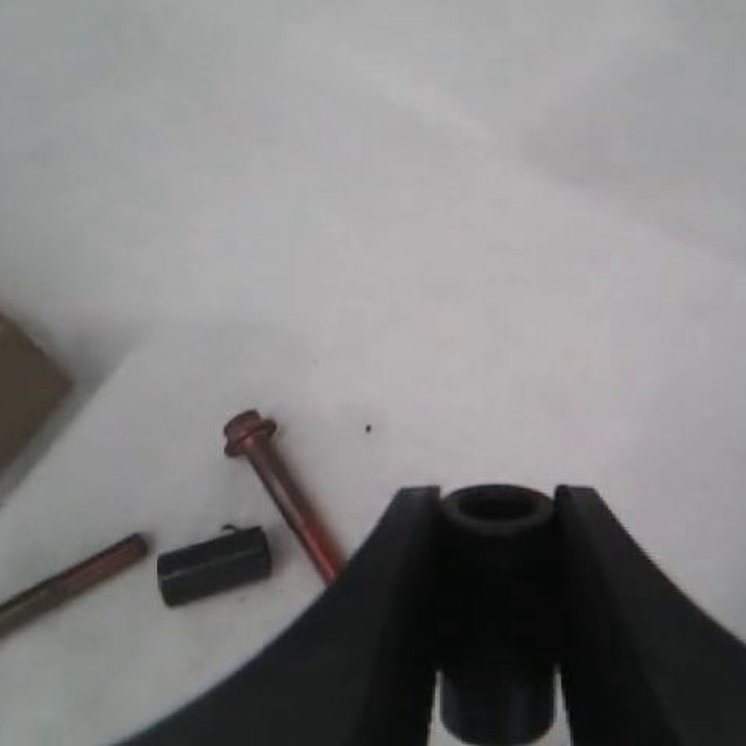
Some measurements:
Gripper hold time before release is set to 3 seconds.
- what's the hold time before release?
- 3 seconds
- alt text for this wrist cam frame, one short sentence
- A gripper holds a black cylinder above a pale surface with reddish-brown bolt-like parts and another black cylinder.
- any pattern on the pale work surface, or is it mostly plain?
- mostly plain, a few dark specks
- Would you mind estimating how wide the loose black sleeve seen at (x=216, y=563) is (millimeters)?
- about 17 millimeters
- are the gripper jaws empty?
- No, they have a part between them.
